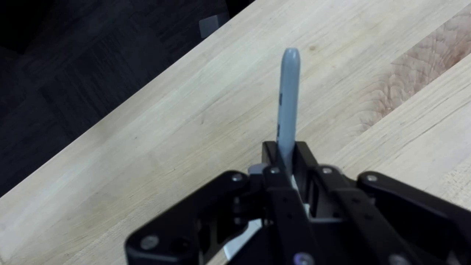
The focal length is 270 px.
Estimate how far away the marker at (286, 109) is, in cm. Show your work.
Actual size ≈ 1.1 cm
Endpoints: (278, 109), (297, 110)
Size in pixels = √((297 − 278)² + (110 − 109)²) = 19 px
Distance = focal length × actual size ÷ size in pixels = 270 × 1.1 ÷ 19 = 15.6 cm
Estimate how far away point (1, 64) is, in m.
1.260
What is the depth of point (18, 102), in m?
1.243
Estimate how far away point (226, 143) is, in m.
0.305
